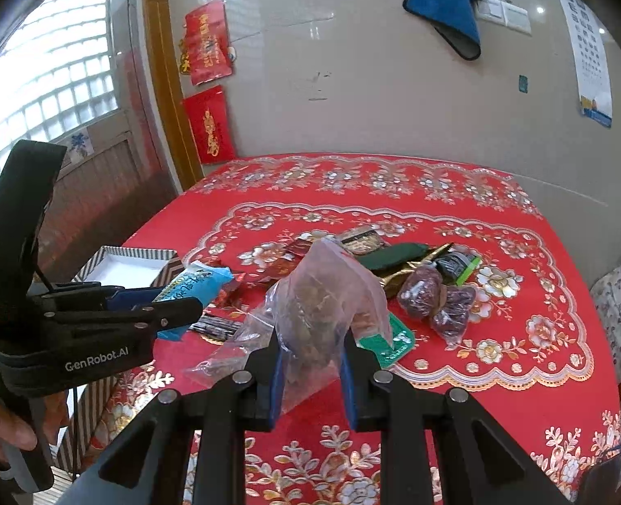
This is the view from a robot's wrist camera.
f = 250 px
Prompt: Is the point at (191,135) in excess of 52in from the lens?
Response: No.

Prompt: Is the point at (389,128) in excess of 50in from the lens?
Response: No.

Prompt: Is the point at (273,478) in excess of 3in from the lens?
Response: Yes.

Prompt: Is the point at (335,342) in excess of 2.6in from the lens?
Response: Yes.

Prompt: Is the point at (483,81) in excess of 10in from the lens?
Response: Yes.

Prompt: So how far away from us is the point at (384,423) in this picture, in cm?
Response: Roughly 5.8cm.

